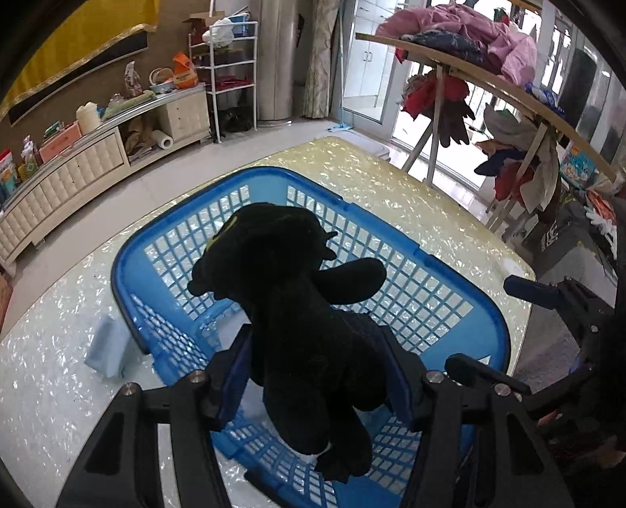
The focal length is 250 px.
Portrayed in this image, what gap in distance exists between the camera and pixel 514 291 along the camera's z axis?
14.8 cm

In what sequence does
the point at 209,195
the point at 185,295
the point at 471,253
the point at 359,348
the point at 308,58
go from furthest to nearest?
the point at 308,58
the point at 471,253
the point at 185,295
the point at 209,195
the point at 359,348

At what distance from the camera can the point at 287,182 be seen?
0.693 feet

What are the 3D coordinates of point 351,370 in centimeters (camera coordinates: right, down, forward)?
(1.5, 4.5, 8.7)

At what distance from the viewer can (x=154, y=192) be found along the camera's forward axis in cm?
104.6

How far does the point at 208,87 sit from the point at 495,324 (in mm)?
1651

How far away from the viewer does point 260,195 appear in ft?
0.73

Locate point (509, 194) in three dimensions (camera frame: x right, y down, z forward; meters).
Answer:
(0.590, -0.186, 0.544)

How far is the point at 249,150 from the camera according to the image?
1.35 metres

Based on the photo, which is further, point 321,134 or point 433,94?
point 321,134

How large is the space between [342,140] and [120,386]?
2.098ft

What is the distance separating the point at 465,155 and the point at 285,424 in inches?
88.52

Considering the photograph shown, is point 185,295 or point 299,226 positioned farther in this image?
point 185,295

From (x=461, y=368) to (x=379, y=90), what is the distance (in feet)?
9.10

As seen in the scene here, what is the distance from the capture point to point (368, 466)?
7.8 cm

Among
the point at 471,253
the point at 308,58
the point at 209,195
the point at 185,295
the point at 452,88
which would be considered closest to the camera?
the point at 209,195

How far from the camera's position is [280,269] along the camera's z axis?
0.10 m

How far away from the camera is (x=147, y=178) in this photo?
111.3 centimetres

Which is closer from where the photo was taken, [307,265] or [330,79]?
[307,265]

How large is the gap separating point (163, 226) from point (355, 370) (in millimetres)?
168

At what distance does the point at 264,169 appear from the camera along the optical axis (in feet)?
0.70

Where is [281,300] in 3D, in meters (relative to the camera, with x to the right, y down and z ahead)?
(-0.012, 0.018, 0.094)

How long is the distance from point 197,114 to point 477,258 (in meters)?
1.59
